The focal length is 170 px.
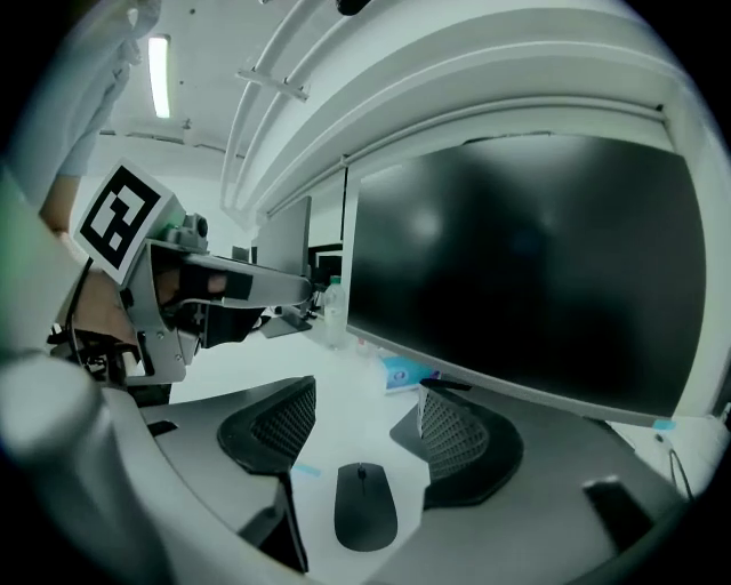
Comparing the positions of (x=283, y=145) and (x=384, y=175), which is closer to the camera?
(x=384, y=175)

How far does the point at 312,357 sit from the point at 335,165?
1236 millimetres

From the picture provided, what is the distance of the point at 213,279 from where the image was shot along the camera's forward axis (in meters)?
0.10

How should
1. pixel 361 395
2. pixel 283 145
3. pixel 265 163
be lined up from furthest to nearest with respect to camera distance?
pixel 265 163 > pixel 283 145 > pixel 361 395

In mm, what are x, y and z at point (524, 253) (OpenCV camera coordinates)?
(164, -42, 141)

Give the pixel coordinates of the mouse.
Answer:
(366, 507)

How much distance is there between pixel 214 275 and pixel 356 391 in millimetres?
315

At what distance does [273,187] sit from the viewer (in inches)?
58.63

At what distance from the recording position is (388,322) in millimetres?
268

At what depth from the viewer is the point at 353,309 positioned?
12.82 inches

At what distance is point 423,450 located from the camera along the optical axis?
0.584ft

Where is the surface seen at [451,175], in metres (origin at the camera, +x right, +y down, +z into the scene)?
(0.111, -0.156, 0.189)

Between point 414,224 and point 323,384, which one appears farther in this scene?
point 323,384

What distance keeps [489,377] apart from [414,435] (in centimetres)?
13.7

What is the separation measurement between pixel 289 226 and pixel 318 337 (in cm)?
36.9

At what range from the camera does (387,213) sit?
0.26 m

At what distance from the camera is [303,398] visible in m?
0.08

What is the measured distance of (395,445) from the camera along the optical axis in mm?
196
